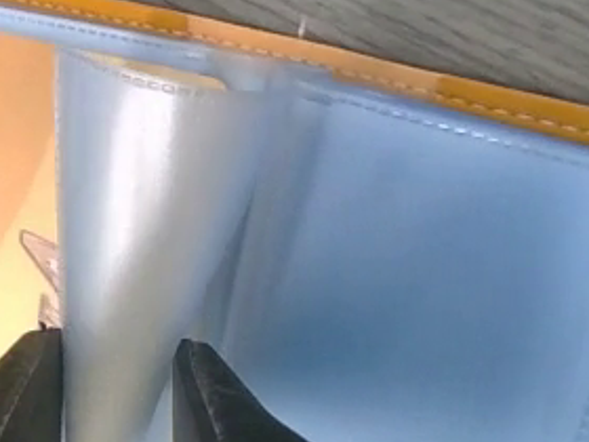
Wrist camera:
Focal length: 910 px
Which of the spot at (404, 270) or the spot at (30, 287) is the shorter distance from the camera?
The spot at (404, 270).
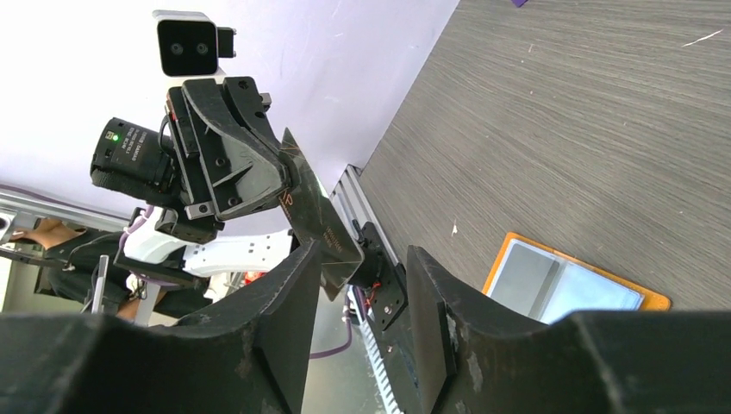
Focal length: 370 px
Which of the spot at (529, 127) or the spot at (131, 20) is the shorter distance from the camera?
The spot at (529, 127).
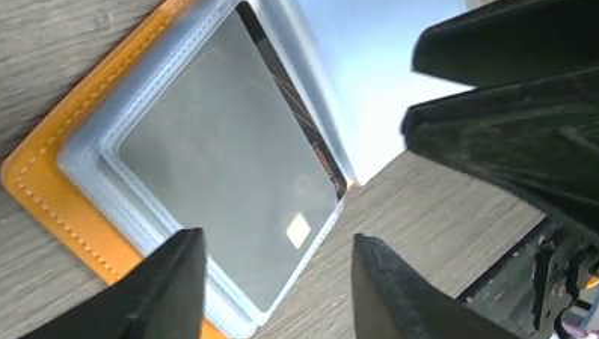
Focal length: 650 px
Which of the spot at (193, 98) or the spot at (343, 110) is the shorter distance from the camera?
The spot at (193, 98).
